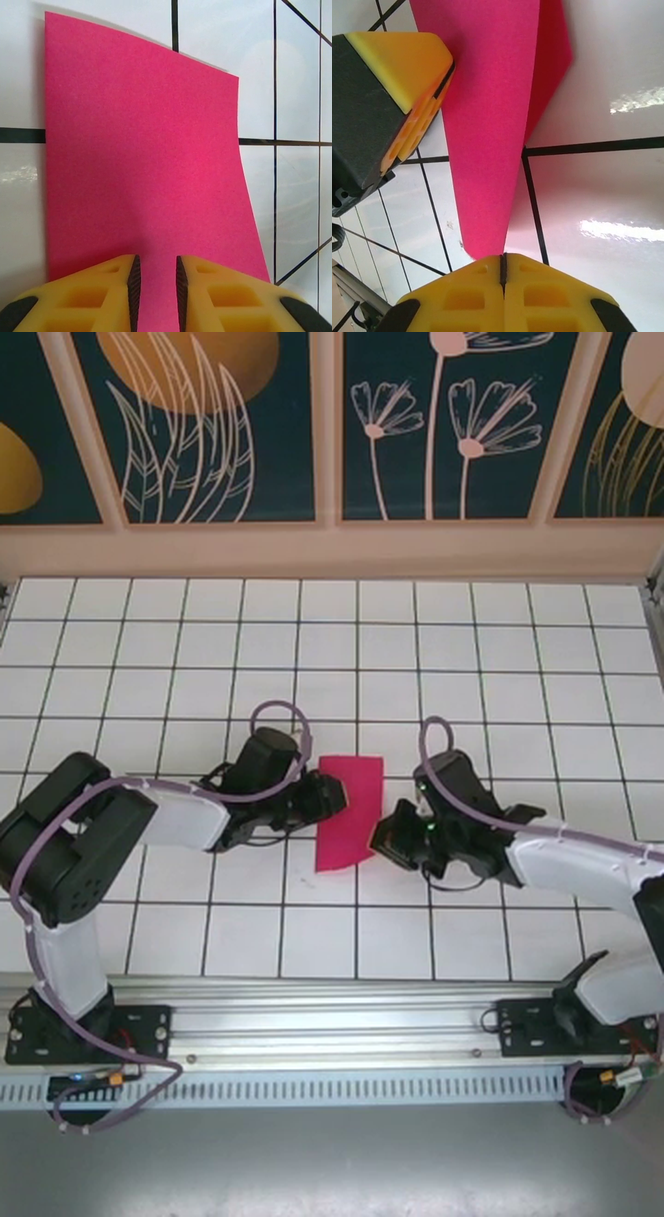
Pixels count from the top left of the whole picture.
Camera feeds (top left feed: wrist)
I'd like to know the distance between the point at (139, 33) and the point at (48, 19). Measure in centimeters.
Approx. 3.6 centimeters.
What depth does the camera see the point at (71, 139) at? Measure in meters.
Approx. 0.080 meters.
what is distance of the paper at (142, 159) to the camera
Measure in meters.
Approx. 0.100 meters.
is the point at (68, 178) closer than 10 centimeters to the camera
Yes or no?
Yes.
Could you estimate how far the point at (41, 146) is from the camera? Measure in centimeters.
Approx. 7.6 centimeters.
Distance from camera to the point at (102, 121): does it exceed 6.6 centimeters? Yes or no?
Yes.
